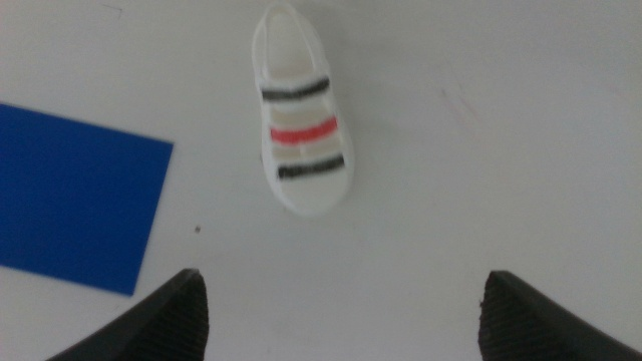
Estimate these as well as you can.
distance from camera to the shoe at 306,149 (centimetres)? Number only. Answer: 27.9
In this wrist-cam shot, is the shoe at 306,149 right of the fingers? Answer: No.
